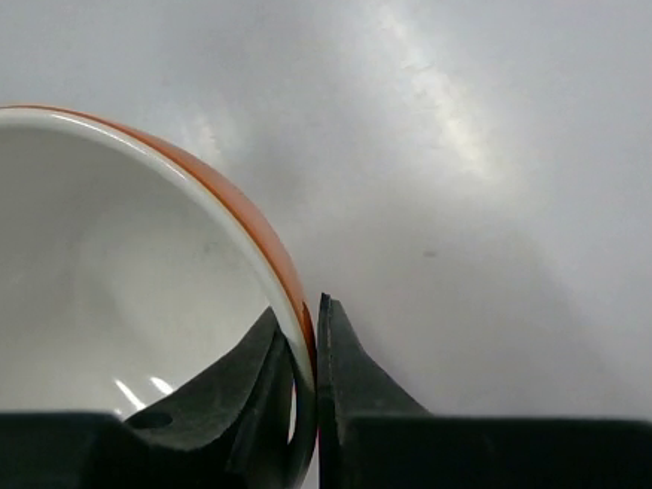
Weighing the surface at x=462, y=303 against the surface at x=280, y=347 for camera distance, the nearer is the surface at x=280, y=347.
The camera is separated from the surface at x=238, y=92 by 310 millimeters.
The distance from the camera to the surface at x=410, y=256 is 285 millimeters.
